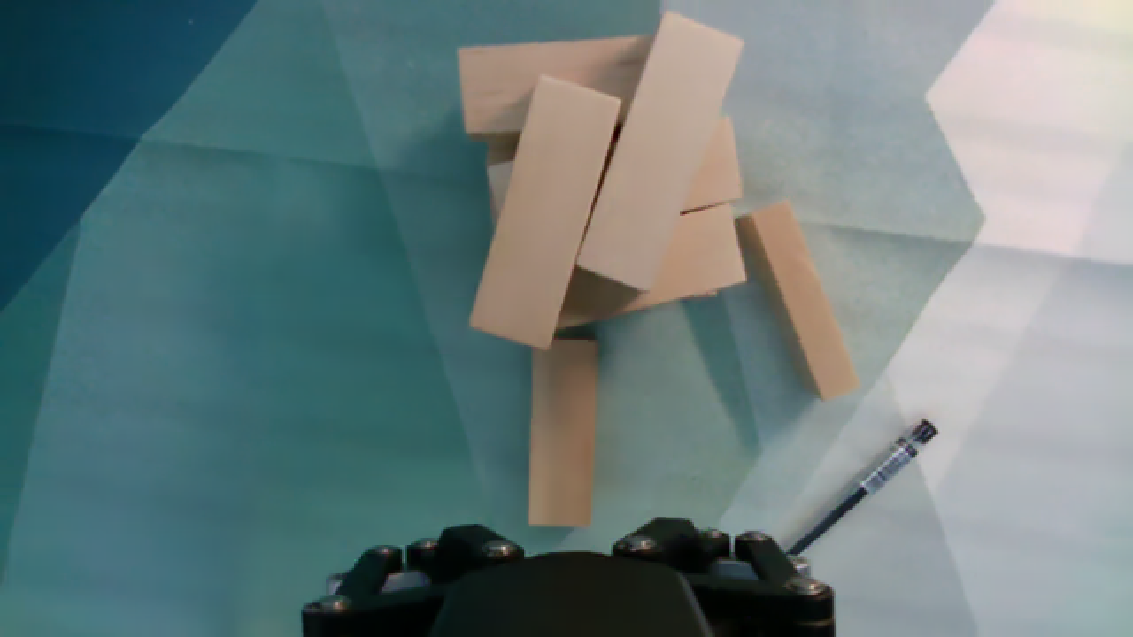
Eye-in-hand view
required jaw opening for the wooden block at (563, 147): 0.026 metres
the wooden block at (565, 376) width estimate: 0.026 metres
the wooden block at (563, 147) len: 0.079 metres
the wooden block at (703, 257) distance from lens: 0.263 metres
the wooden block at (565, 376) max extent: 0.078 metres
